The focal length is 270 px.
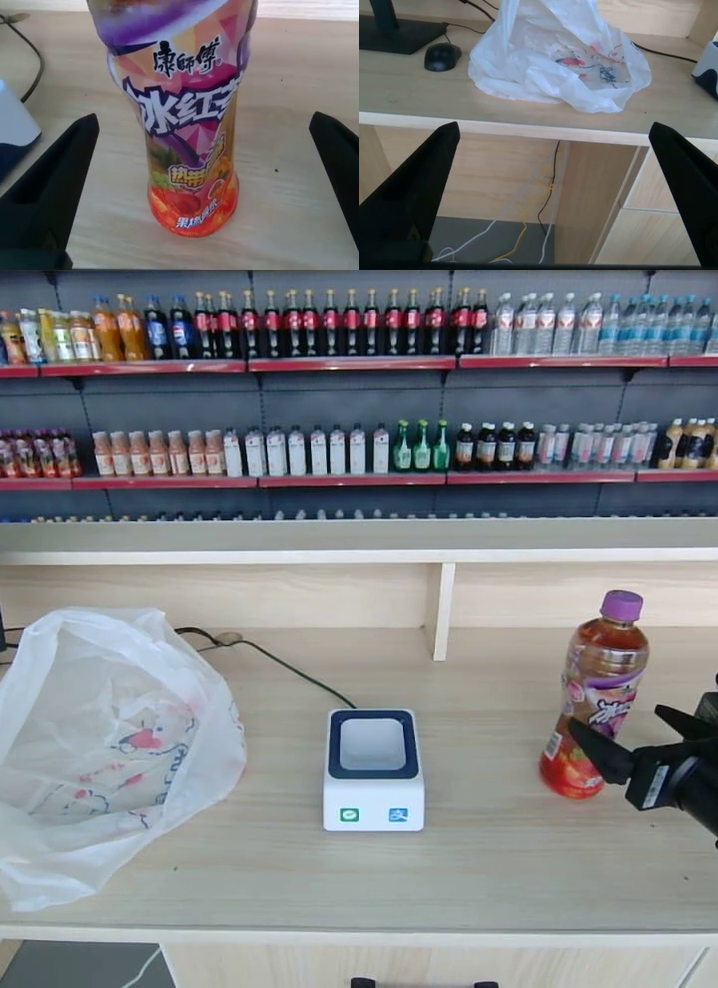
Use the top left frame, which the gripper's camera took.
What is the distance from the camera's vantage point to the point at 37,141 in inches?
10.80

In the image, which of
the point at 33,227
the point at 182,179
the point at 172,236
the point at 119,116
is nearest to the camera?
the point at 33,227

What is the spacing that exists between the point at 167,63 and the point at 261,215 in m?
0.148

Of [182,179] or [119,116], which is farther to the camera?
[119,116]

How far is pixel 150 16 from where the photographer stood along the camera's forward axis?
3.12 inches

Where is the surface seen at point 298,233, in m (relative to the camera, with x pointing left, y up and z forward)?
(-0.081, -0.067, 0.184)

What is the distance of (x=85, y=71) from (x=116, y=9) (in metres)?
0.289

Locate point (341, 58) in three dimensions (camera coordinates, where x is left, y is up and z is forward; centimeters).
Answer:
(-18.5, 8.8, 30.4)

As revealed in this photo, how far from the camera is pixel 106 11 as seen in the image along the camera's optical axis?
8.5 centimetres

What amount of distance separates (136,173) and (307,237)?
0.138 meters

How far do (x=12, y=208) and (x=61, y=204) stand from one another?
0.015 m

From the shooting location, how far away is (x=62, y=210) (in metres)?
0.088

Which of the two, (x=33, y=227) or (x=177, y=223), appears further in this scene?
(x=177, y=223)

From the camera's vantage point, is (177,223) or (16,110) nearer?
(177,223)

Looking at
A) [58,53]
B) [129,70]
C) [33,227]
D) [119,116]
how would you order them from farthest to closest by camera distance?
[58,53], [119,116], [129,70], [33,227]

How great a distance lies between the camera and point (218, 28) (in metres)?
0.085

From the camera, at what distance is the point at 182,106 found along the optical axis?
10.3 cm

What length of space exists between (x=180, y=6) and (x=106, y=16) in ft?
0.080

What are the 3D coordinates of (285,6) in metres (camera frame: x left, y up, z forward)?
(-0.149, 0.181, 0.378)

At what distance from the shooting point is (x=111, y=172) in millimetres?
235

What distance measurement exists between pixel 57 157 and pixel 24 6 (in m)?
0.528

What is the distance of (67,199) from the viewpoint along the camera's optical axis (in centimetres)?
9.1

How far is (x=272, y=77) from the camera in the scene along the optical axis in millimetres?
299
